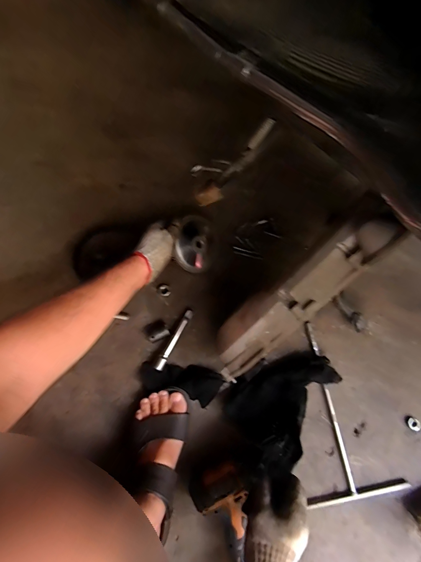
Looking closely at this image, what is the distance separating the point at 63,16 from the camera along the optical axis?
80.9cm

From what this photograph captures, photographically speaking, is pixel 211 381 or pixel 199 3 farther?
pixel 211 381

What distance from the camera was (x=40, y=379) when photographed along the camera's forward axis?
324mm

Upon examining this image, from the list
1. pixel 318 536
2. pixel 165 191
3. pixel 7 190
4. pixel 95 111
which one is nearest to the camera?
pixel 318 536

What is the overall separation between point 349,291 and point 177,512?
0.521 metres

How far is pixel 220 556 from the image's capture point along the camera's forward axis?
1.736 ft

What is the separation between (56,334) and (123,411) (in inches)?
11.39

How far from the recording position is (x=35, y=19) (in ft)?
2.617

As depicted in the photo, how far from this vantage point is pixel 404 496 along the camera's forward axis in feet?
1.731

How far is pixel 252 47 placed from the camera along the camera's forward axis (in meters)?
0.337

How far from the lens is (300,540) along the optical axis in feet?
1.254

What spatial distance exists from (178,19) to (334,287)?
0.385 meters

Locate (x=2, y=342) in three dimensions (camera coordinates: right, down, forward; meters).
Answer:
(-0.203, 0.060, 0.295)

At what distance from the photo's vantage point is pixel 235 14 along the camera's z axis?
34.5 cm

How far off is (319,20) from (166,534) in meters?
0.745

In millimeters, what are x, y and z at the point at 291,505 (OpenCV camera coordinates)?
(107, 296, 398)

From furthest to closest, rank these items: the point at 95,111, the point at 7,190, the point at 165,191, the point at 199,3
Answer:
the point at 95,111 > the point at 7,190 > the point at 165,191 > the point at 199,3

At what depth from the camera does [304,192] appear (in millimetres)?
623

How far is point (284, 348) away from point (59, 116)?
84.1 centimetres

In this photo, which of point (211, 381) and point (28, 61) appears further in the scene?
point (28, 61)

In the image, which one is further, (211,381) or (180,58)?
(180,58)

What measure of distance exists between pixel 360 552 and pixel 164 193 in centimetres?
77.9

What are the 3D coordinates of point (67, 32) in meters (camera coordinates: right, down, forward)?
(-0.385, -0.671, 0.814)
